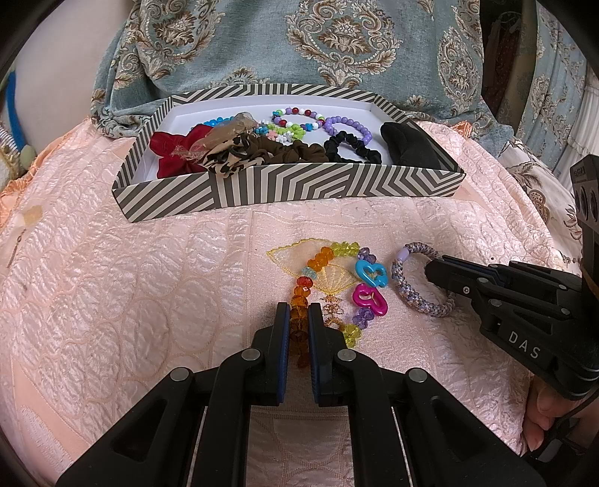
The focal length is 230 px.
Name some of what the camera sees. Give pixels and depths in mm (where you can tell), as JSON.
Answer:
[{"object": "yellow embroidered fan motif", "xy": [330, 281], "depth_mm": 137}, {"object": "blue heart", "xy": [370, 273], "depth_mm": 138}, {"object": "pink heart", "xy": [369, 299], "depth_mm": 126}, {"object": "bead strand", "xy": [318, 262]}]

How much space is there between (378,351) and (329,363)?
4.7 centimetres

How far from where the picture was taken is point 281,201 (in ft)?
0.574

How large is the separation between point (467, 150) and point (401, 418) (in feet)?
1.394

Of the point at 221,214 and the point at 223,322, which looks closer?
the point at 223,322

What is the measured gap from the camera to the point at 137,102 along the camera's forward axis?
0.879ft

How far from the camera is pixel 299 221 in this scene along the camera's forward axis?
0.548 feet

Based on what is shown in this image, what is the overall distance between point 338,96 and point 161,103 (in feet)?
0.961

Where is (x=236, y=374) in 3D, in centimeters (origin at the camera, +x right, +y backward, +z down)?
(-2.2, -6.9, 4.2)

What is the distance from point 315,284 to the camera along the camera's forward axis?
134 millimetres

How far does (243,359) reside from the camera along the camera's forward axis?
0.252 feet

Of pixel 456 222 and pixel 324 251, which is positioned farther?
pixel 456 222

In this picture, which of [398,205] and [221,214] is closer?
[221,214]

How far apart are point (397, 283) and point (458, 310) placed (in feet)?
0.180

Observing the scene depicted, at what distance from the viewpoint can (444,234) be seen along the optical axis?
0.174m

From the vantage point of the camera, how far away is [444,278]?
13.1 cm

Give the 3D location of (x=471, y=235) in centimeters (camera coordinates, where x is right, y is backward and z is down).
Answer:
(16.8, -18.0, -1.6)

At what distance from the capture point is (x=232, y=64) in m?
0.282
